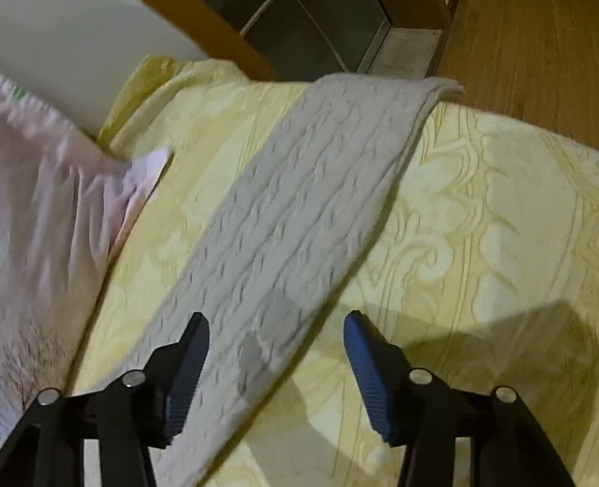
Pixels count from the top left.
Query: Do you have the yellow bedcover in sight? Return a boolean.
Result: true
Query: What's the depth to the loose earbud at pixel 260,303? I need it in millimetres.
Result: not in the image
Query: What's the as-the-crow-flies distance from the surface at 169,245 to the surface at 19,220? I need it in millimetres.
Result: 152
